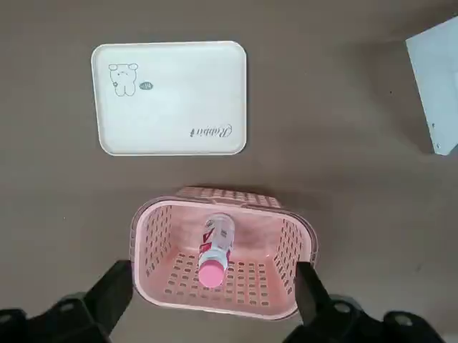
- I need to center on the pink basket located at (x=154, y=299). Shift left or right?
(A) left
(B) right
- A
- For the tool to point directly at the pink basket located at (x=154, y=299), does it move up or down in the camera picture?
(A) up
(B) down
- B
